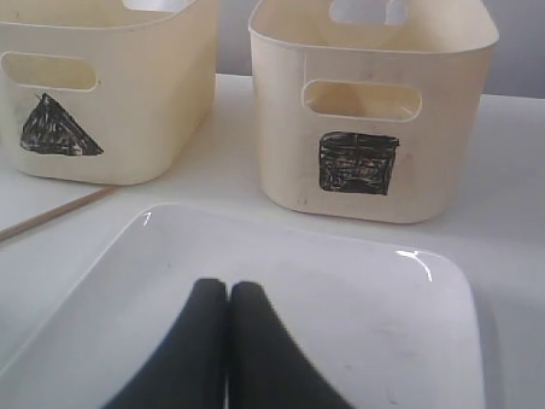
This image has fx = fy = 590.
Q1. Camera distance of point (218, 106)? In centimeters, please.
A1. 65.9 centimeters, roughly.

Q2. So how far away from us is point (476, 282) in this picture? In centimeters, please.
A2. It's about 41.2 centimeters away.

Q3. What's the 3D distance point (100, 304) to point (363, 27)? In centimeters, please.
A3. That's roughly 40.0 centimeters.

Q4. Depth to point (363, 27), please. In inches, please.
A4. Somewhere near 24.2 inches.

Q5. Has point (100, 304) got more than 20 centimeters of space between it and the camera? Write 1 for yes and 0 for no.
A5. 1

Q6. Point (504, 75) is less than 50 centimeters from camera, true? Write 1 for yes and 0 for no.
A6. 0

